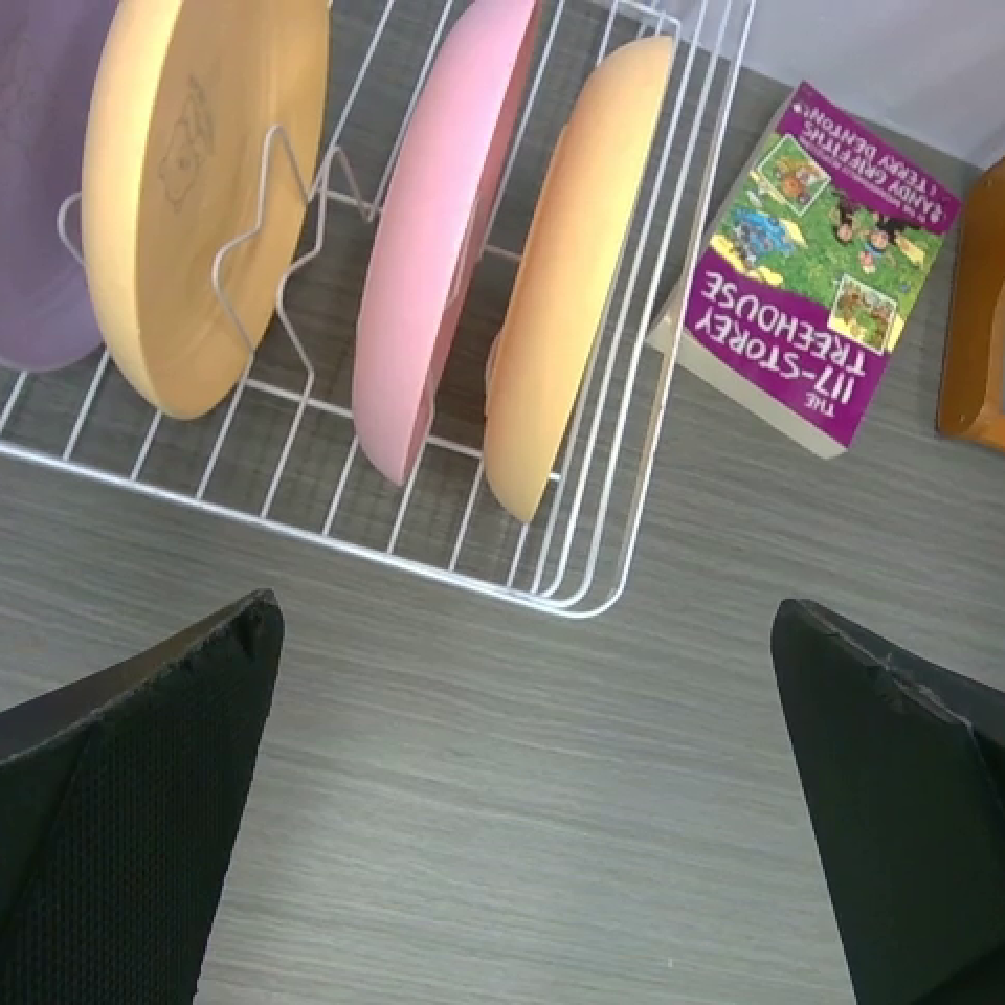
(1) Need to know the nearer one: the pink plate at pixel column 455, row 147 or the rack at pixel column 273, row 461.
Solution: The pink plate.
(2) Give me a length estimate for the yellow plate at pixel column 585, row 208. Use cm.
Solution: 16.6 centimetres.
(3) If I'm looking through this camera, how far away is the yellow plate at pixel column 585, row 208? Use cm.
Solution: 25.2 centimetres.
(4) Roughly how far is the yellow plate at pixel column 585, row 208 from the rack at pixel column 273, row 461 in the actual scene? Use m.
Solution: 0.221 metres.
